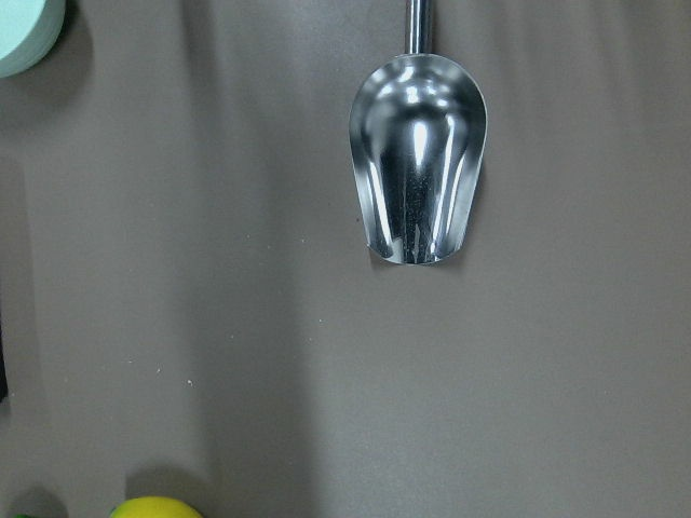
distance camera the shiny metal scoop @ (419, 174)
Tell me briefly.
Roughly 35.7 cm from the viewpoint.

distance camera the surface at (200, 260)
Tell me briefly.
Roughly 39.6 cm from the viewpoint.

distance camera the surface at (206, 426)
Tell me briefly.
Roughly 39.1 cm from the viewpoint.

